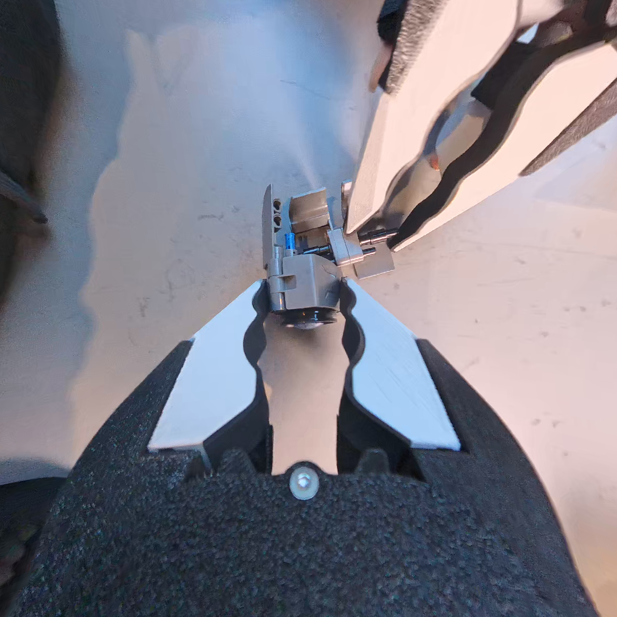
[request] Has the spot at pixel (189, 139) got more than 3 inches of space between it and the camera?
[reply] Yes.
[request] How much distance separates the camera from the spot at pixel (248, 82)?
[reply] 6.5 inches.
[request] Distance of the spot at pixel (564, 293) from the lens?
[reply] 6.6 inches.
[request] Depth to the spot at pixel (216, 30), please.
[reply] 6.4 inches.
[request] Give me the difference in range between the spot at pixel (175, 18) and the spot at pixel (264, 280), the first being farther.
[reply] 0.9 inches.
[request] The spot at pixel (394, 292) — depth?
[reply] 6.6 inches.
